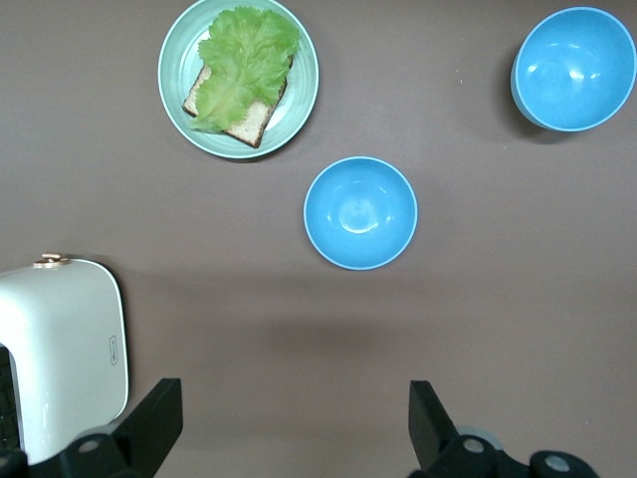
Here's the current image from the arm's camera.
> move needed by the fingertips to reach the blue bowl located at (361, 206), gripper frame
Right by 6.2 centimetres, up by 8.0 centimetres, forward by 34.6 centimetres
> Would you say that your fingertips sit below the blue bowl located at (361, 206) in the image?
Yes
